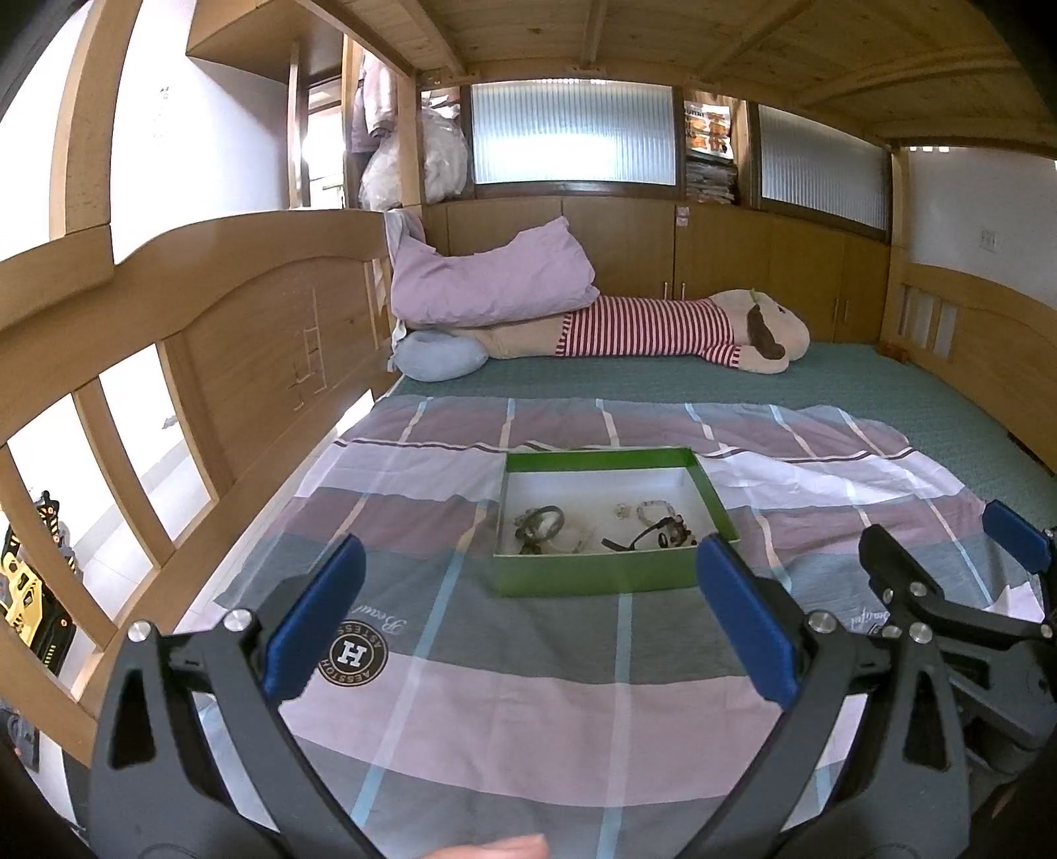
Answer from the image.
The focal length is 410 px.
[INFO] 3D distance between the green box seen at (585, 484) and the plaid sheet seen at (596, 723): 14 in.
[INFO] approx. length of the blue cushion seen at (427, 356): 10 in.
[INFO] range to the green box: 23 in.
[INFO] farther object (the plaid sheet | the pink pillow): The pink pillow.
